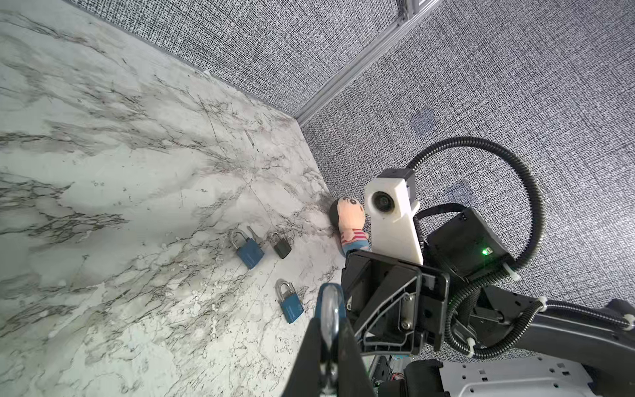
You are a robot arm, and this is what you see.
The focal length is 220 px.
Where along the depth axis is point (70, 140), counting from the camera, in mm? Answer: 245mm
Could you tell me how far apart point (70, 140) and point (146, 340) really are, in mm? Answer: 219mm
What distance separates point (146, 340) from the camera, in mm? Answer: 220mm
